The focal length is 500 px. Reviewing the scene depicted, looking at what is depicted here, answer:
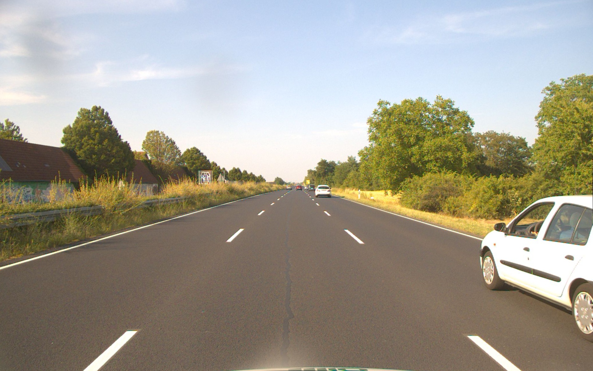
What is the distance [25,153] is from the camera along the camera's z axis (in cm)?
5210

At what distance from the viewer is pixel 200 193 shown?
33.8 metres

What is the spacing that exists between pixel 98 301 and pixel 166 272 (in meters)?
2.19

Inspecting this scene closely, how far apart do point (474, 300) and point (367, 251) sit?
4.77 meters

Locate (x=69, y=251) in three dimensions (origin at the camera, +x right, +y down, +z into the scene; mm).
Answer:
(-5171, 1458, 11140)

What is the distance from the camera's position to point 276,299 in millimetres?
6611

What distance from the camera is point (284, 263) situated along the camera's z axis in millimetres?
9455

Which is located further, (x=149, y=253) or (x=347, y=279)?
(x=149, y=253)

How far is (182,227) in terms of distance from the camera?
56.3 ft

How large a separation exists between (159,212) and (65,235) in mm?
9217

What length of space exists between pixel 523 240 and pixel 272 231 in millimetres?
10054

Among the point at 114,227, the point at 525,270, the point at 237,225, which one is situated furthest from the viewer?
the point at 237,225

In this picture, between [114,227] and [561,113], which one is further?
[561,113]

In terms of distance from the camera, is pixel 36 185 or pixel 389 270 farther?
pixel 36 185

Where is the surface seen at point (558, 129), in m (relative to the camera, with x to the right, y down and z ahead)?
(14.49, -2.86, 28.07)

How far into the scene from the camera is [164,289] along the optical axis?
7.17 meters

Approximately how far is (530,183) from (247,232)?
20.7m

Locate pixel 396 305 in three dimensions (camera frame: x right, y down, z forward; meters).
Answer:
(1.19, 1.47, 6.24)

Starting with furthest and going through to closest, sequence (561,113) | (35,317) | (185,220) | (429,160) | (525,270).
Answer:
(429,160) > (561,113) > (185,220) > (525,270) > (35,317)

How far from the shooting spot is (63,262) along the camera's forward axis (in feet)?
31.4

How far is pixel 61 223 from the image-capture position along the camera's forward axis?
1476 cm

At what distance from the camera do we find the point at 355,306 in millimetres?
6146

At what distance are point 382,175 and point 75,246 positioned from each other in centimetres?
3158
